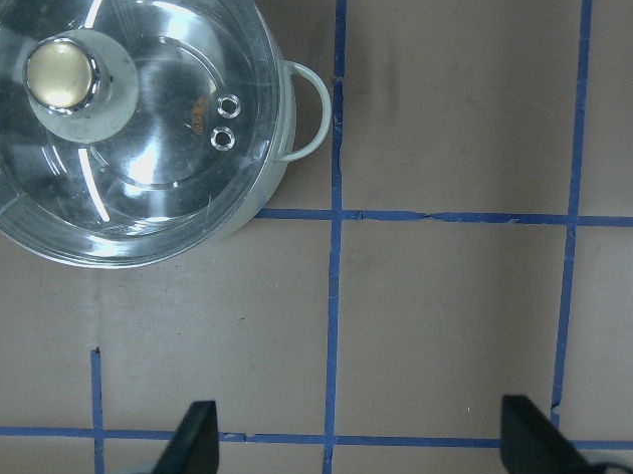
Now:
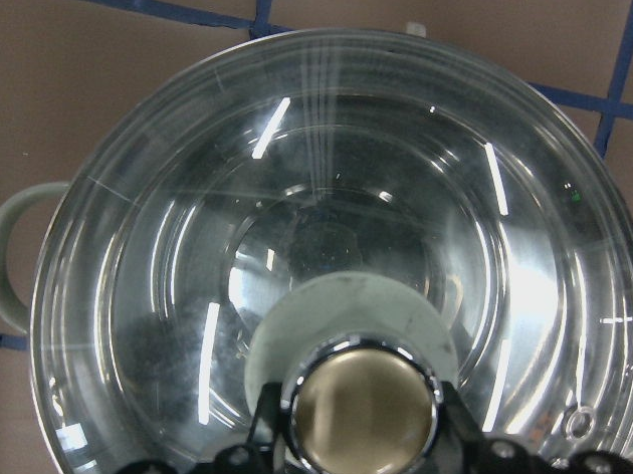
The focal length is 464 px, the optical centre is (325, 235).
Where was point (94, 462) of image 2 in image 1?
out of view
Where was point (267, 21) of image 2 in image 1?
out of view
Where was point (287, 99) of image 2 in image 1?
out of view
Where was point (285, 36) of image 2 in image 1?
out of view
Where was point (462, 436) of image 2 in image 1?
on the gripper
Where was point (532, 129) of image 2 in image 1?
out of view
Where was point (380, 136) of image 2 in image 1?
out of view
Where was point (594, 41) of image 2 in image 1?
out of view
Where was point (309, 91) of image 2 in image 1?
out of view
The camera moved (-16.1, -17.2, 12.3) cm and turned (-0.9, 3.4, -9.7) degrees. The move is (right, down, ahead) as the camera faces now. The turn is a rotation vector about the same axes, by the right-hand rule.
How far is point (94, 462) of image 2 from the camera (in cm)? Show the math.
Match in image 1: out of view, so can't triangulate
Depth by eye ≈ 18.8 cm
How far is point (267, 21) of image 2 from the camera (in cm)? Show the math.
Match in image 1: out of view, so can't triangulate
Depth by eye ≈ 29.8 cm
